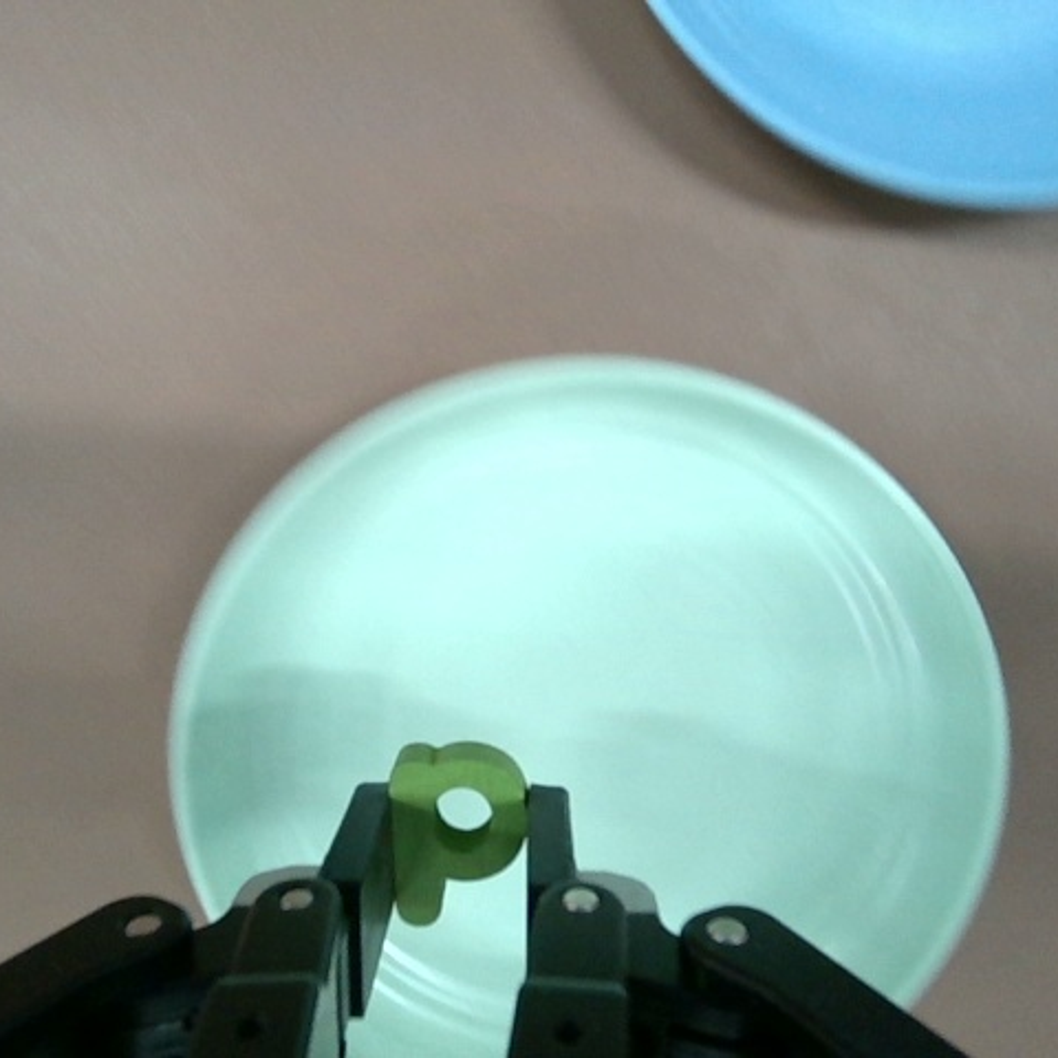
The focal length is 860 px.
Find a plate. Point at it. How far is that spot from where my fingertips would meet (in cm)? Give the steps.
Where the fingertips would meet: at (460, 861), depth ≈ 16.4 cm
Plate: at (622, 571), depth ≈ 21.5 cm
Ahead = object depth - fingertip depth = 21.5 - 16.4 = 5.1 cm
Right of the fingertips ≈ 3.8 cm
Down from the fingertips ≈ -5.4 cm
Total distance = sqrt(ahead^2 + right^2 + down^2) = sqrt(5.1^2 + 3.8^2 + (-5.4)^2) = 8.3 cm
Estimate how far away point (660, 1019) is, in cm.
10.7
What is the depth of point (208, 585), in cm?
22.2
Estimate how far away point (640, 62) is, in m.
0.199
